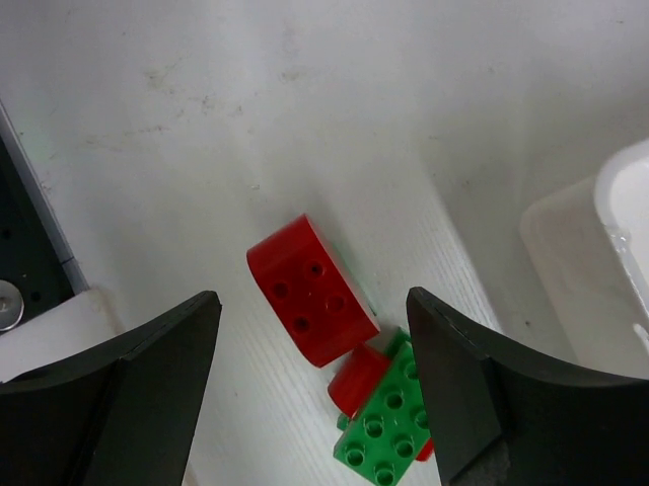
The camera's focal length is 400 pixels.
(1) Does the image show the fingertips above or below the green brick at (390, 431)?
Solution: above
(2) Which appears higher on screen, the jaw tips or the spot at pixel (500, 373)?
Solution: the jaw tips
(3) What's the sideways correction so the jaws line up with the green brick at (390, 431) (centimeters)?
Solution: right: 3.4 centimetres
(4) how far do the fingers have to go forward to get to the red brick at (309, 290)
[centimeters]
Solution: 1.0 centimetres
